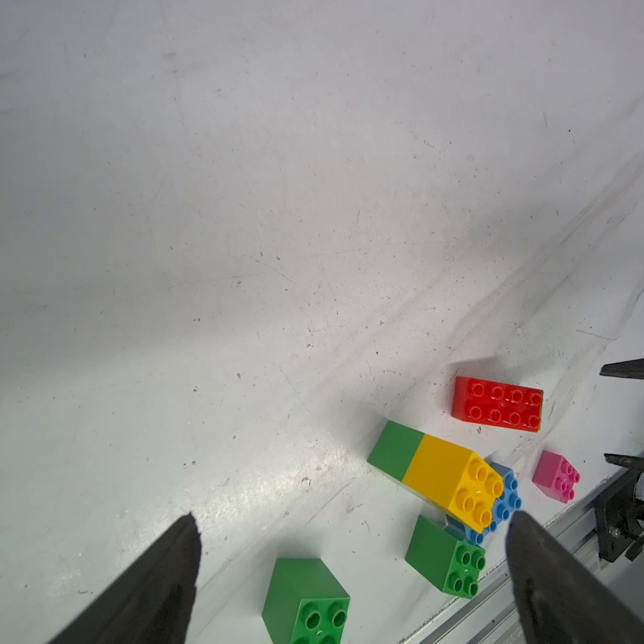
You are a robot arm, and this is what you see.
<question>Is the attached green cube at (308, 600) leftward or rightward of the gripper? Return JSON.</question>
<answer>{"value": "left"}</answer>
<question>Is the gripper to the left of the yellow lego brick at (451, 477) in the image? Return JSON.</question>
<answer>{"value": true}</answer>
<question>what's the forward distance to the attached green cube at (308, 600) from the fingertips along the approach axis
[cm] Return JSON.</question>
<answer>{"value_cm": 4.4}</answer>
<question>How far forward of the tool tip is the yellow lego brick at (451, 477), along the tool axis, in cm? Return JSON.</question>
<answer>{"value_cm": 7.5}</answer>
